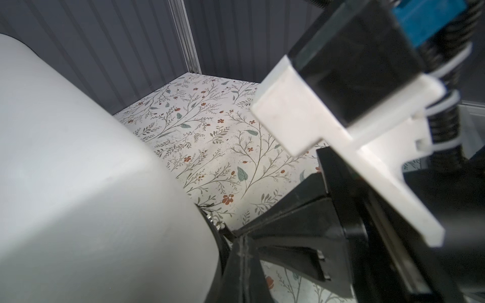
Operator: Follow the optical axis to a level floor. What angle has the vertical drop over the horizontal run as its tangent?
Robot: around 44 deg
